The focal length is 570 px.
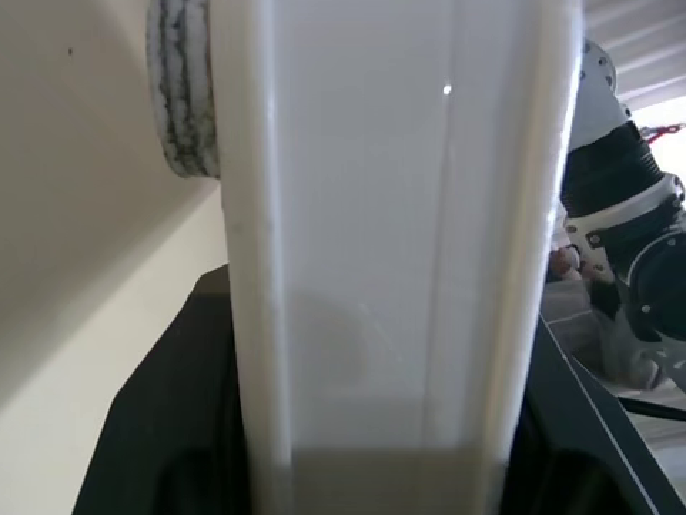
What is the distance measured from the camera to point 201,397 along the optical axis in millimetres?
59

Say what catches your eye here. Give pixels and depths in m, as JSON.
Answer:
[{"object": "box", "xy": [384, 179], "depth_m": 0.056}]

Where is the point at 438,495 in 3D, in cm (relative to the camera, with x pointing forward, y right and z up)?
(6.2, 1.0, -2.6)

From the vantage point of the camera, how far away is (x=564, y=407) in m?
0.064

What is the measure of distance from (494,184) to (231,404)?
36 mm

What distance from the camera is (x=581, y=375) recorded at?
7.0 centimetres

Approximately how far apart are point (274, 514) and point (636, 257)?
0.291m

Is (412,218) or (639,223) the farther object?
(639,223)

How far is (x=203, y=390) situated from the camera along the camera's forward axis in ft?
0.198

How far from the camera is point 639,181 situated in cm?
30.0

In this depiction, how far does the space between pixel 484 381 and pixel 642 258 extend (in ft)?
0.897

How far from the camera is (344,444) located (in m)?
0.060

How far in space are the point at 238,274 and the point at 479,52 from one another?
0.106 ft

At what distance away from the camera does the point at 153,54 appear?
58 mm

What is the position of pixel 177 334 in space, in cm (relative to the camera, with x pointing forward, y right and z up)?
(6.9, -2.1, -1.0)

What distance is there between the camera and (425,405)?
6.0cm
